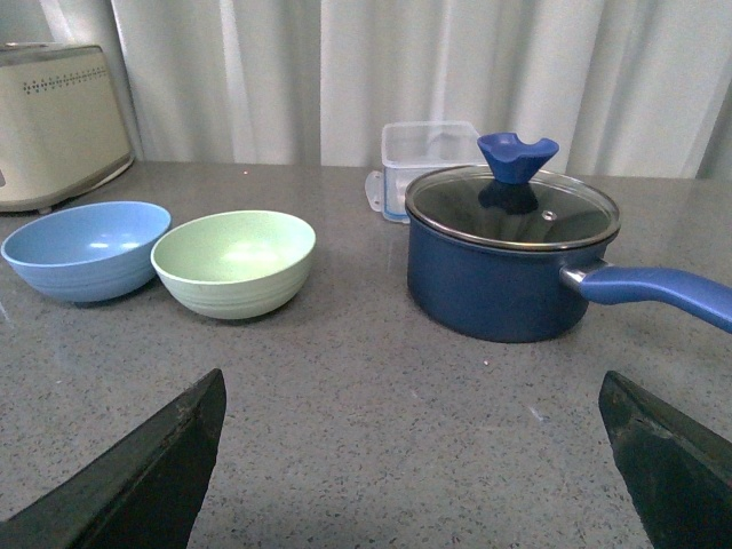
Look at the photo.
What is the fingertip distance to the green bowl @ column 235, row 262? Round it. Around 14 inches.
Can you see if the long handle is left of the fingertips? No.
Fingertips to the dark blue lidded pot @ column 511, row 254: how far? Round it. Around 9 inches.
